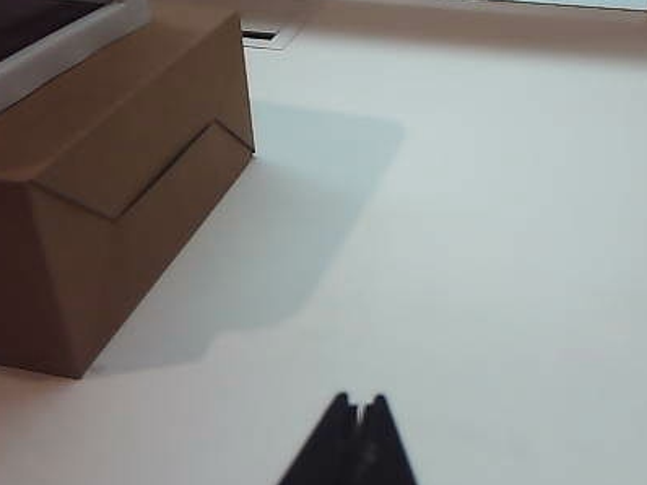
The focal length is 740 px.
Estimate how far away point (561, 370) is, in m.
0.297
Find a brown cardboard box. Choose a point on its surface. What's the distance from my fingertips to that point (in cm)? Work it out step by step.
Where the fingertips would meet: at (362, 425), depth ≈ 9.6 cm
Brown cardboard box: at (44, 222), depth ≈ 25.5 cm
Forward = object depth - fingertip depth = 25.5 - 9.6 = 15.9 cm
Right of the fingertips ≈ -12.4 cm
Down from the fingertips ≈ -0.8 cm
Total distance = √(forward² + right² + down²) = √(15.9² + (-12.4)² + (-0.8)²) = 20.2 cm
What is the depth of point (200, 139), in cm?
36.8
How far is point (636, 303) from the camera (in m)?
0.333
